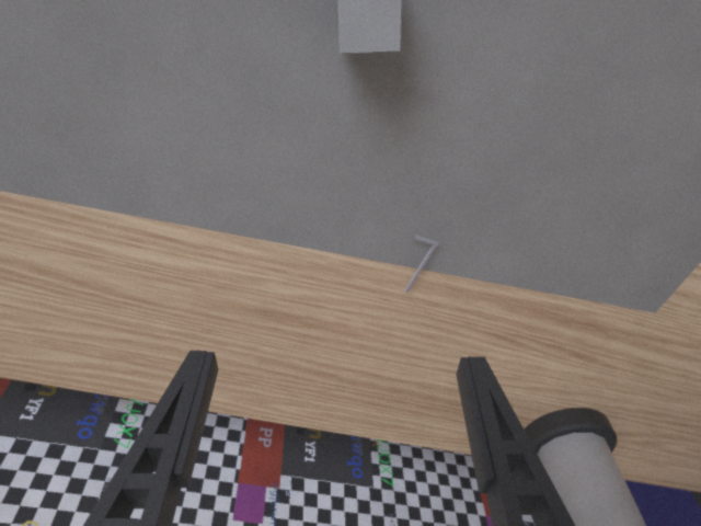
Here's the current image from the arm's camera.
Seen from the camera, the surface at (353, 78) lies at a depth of 27.1 centimetres.
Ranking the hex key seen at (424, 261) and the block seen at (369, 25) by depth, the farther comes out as the hex key.
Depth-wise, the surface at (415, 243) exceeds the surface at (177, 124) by 6.0 centimetres.
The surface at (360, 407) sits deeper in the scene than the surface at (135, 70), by 19.6 centimetres.
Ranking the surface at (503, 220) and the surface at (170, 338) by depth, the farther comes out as the surface at (170, 338).
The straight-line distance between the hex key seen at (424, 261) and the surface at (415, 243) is 1.6 centimetres.
